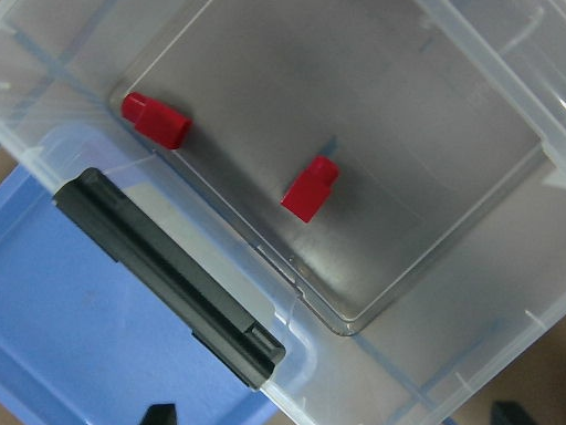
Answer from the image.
- The surface at (55,354) — depth, in inches? Just the number.
= 20.8
- How far is it from the surface at (55,354) over to the surface at (505,234), in inches? Just the number.
= 18.3
- How far is the surface at (102,338) located from the surface at (273,217), in inches? Just the number.
= 8.5
- Can you measure the surface at (7,188) to the surface at (25,219), in inches? Just the number.
= 1.6
- What's the depth to the surface at (269,180), in inches? Just the number.
= 19.2
